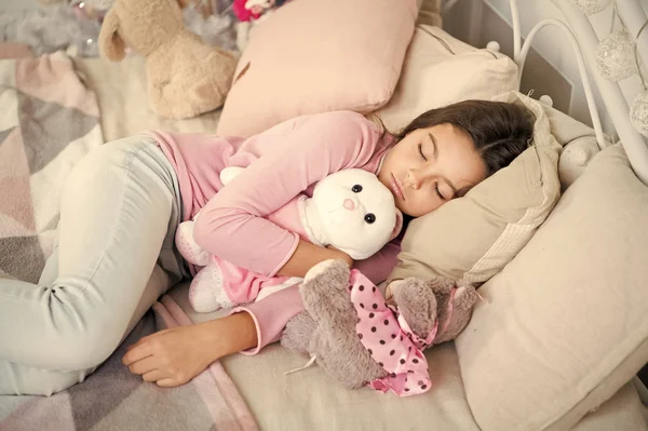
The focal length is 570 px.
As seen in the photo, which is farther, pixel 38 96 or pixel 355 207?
pixel 38 96

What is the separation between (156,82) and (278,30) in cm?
39

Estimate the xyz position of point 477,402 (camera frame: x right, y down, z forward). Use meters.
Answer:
(0.25, 0.31, 0.93)

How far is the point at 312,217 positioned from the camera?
3.58 feet

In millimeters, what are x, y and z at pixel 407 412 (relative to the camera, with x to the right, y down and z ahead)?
(139, 326, 943)

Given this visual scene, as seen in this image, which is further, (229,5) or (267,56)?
(229,5)

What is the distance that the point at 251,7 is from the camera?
1766 mm

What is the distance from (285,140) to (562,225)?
1.75 feet

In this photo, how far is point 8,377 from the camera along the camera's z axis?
93 cm

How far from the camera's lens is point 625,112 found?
0.92 meters

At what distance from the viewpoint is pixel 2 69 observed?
1.61m

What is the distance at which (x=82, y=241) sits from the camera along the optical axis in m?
1.02

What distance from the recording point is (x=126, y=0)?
154cm

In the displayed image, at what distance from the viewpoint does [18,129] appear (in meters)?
1.45

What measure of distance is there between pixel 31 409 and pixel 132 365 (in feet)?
0.54

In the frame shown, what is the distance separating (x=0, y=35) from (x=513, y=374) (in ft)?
6.17

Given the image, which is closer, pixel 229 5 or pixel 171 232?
pixel 171 232

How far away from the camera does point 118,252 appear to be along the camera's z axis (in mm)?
1021

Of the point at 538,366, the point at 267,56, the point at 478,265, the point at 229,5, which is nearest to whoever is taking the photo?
the point at 538,366

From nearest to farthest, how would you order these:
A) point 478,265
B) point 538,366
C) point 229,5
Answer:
point 538,366
point 478,265
point 229,5

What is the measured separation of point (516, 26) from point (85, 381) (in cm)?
118

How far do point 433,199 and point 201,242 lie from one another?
0.46m

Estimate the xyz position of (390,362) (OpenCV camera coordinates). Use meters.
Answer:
(0.11, 0.24, 0.94)
